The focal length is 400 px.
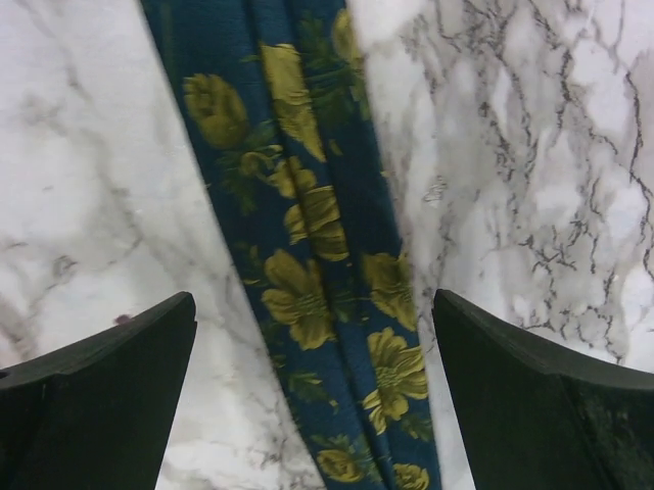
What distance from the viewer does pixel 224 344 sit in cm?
17.9

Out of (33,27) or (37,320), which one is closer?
(33,27)

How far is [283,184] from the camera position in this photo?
0.135 m

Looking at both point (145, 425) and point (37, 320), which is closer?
point (145, 425)

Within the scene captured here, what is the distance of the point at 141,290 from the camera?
168 mm

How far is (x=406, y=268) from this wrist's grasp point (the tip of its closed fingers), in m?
0.038

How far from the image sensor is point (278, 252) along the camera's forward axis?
14.5 centimetres

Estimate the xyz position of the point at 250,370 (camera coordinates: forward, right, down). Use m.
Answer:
(0.185, -0.036, 0.057)

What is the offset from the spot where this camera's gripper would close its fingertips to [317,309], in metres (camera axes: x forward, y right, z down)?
(0.006, 0.001, 0.005)

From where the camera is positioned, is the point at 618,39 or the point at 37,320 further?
the point at 37,320

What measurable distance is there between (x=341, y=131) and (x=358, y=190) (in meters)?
0.021

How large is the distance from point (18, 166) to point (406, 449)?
8.09 inches

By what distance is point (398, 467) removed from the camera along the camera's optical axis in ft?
0.659

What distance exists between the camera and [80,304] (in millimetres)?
172

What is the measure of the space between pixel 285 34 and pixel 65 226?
0.112 metres

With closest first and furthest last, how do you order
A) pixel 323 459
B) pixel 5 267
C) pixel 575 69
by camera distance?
pixel 575 69, pixel 5 267, pixel 323 459

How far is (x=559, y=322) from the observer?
16.9cm

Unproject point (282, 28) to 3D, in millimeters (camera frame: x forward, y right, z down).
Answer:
(122, -14, -67)

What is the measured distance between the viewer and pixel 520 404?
83 millimetres

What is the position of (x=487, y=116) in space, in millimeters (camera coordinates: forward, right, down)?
(135, 54, -44)

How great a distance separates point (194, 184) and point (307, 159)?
0.147 ft

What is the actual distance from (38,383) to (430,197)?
0.411 ft

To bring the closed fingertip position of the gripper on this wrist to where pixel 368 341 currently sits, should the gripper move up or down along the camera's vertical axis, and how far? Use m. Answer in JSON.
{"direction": "down", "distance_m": 0.020}

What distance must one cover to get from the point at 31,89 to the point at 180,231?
0.223 feet

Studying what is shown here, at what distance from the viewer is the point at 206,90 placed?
0.126 m

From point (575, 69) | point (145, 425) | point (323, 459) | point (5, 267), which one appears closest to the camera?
point (145, 425)

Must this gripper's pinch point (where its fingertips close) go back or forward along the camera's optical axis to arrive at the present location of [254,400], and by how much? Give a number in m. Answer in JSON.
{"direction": "forward", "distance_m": 0.043}
